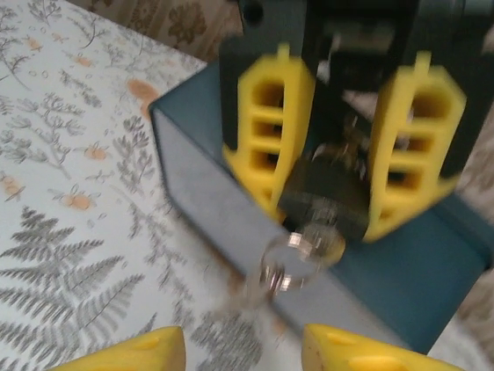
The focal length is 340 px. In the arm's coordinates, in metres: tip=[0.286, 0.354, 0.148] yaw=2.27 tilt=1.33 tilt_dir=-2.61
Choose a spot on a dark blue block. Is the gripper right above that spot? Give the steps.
Dark blue block: at (414, 282)
Going straight down, the gripper lands: below the picture
Error right in the picture ~ 0.079 m
Error up in the picture ~ 0.042 m
Picture right, in the arm's axes = (cos(yaw), sin(yaw)) = (cos(2.27), sin(2.27)) = (-0.644, 0.765)
Picture up, in the arm's axes = (-sin(yaw), cos(yaw)) = (-0.765, -0.644)
Move = error right * picture right + error up * picture up = 0.079 * (-0.644, 0.765) + 0.042 * (-0.765, -0.644) = (-0.083, 0.033) m
New position = tip + move = (0.286, 0.354) + (-0.083, 0.033) = (0.203, 0.387) m
Length of the move = sqrt((-0.083)**2 + 0.033**2) = 0.089 m
Lined up (within 0.02 m)? 0.089 >= 0.02, so no
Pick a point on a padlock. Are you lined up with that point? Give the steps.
Padlock: at (330, 189)
Going straight down, the gripper lands: below the picture
Error right in the picture ~ 0.019 m
Error up in the picture ~ 0.048 m
Picture right, in the arm's axes = (cos(yaw), sin(yaw)) = (cos(2.27), sin(2.27)) = (-0.644, 0.765)
Picture up, in the arm's axes = (-sin(yaw), cos(yaw)) = (-0.765, -0.644)
Move = error right * picture right + error up * picture up = 0.019 * (-0.644, 0.765) + 0.048 * (-0.765, -0.644) = (-0.049, -0.016) m
New position = tip + move = (0.286, 0.354) + (-0.049, -0.016) = (0.237, 0.338) m
Length of the move = sqrt((-0.049)**2 + (-0.016)**2) = 0.052 m
Lined up (within 0.02 m)? 0.052 >= 0.02, so no
